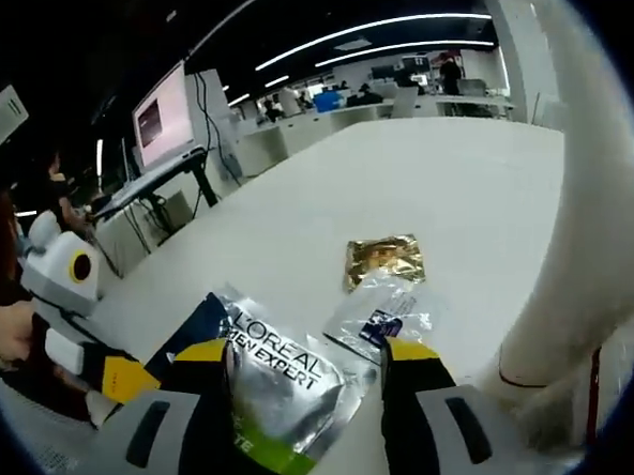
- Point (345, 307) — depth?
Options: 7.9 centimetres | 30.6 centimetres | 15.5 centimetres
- 15.5 centimetres
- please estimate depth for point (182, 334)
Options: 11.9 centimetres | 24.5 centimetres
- 11.9 centimetres
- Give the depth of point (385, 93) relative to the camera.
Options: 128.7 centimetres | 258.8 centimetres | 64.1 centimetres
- 258.8 centimetres
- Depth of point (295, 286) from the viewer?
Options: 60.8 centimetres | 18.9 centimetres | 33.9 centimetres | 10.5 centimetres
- 18.9 centimetres
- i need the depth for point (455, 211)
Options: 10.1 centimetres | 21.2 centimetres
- 21.2 centimetres
